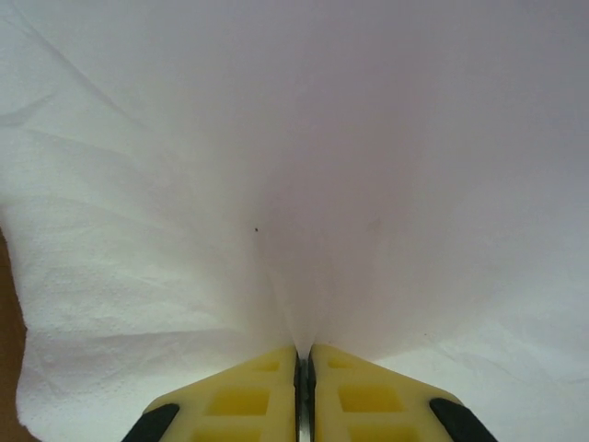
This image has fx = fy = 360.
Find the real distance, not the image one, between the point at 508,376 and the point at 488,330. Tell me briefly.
0.7 inches
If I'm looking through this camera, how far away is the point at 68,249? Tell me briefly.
It's 3.9 inches away.
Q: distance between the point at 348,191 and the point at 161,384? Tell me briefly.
Roughly 3.3 inches in a straight line.
